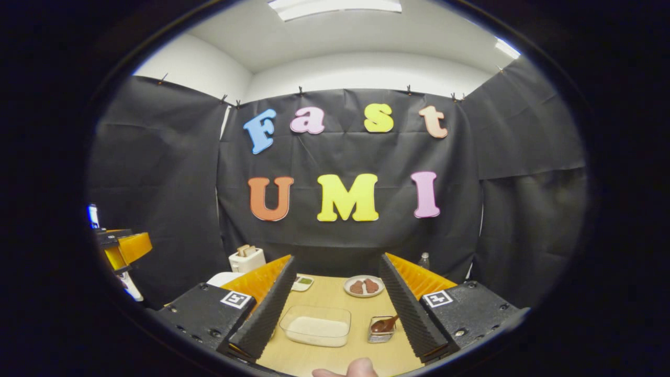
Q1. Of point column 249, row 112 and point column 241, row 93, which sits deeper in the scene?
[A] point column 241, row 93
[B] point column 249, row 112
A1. [A] point column 241, row 93

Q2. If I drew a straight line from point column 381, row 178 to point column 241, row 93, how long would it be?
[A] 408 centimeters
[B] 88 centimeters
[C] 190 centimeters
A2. [C] 190 centimeters

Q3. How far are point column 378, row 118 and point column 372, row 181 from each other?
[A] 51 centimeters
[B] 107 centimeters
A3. [A] 51 centimeters

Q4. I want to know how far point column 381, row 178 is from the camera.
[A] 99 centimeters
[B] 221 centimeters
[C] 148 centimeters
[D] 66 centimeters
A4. [A] 99 centimeters

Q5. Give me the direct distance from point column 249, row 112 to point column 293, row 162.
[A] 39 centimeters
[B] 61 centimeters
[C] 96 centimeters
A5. [B] 61 centimeters

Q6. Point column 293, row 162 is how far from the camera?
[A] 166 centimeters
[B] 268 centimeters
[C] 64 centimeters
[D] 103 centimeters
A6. [D] 103 centimeters

